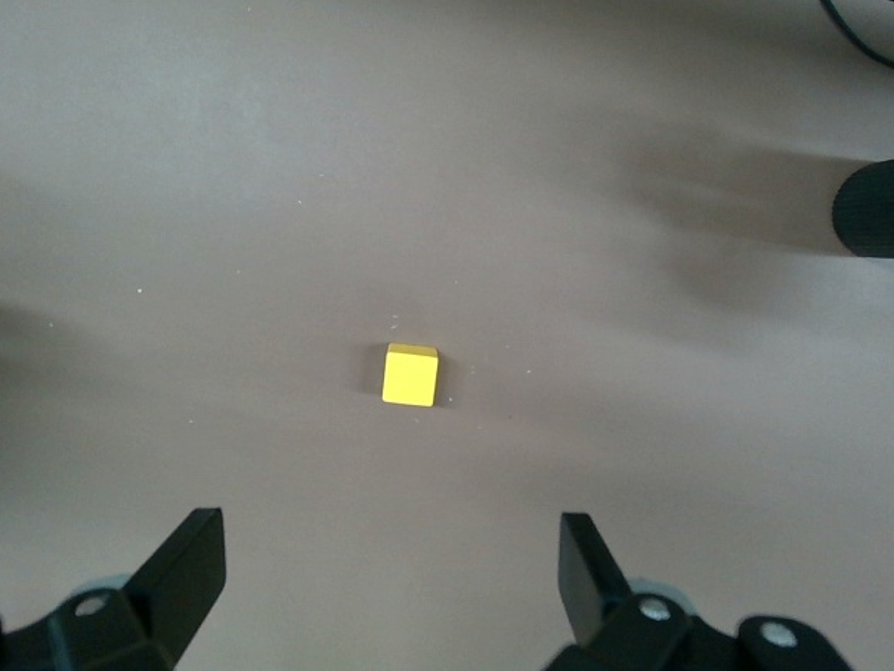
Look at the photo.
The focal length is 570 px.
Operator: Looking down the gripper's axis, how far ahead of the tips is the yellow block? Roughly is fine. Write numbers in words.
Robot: Fifteen inches
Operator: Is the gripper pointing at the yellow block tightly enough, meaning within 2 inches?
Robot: Yes
